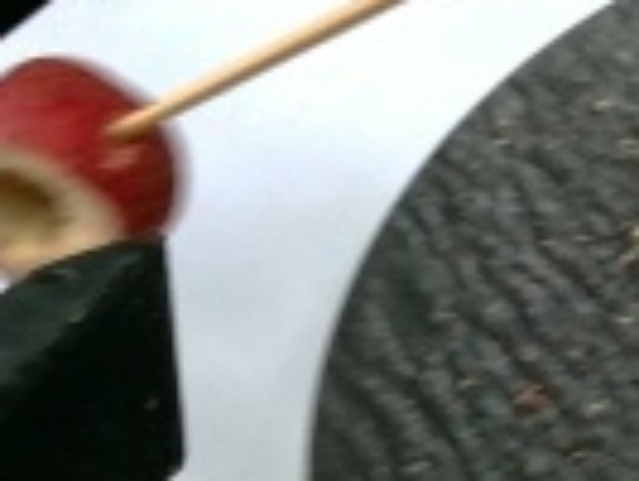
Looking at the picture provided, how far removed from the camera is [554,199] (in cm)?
22.7

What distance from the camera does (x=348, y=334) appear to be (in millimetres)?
224

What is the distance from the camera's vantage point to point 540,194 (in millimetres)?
229

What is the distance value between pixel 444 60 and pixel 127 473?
24.3 centimetres

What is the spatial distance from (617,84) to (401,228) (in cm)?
6.0

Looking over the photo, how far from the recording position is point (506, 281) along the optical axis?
220mm

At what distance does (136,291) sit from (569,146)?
0.524ft

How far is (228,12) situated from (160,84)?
0.130 feet

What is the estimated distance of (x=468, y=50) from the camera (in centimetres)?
31.2

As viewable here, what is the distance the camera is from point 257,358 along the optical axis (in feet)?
0.902

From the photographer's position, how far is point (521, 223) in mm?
228

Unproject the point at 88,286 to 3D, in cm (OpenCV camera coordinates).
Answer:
(-1.8, 0.4, 8.9)

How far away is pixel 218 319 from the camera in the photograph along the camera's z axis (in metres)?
0.295

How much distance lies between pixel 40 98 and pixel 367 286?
0.324 feet

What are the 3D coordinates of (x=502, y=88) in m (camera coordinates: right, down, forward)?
(0.044, -0.036, 0.246)

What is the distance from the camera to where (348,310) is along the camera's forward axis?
228 mm

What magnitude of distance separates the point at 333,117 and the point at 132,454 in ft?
0.799

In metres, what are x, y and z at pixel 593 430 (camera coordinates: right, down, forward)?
(0.051, 0.035, 0.189)
